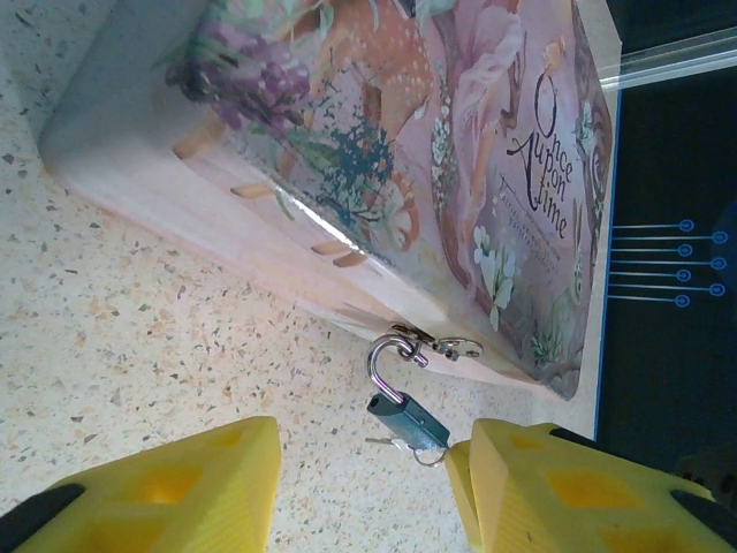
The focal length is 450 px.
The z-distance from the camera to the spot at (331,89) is 9.0 centimetres.
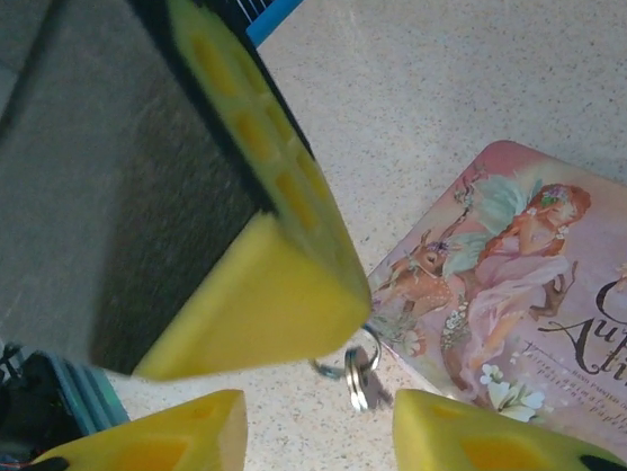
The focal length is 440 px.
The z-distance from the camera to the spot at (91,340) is 6.4 centimetres.
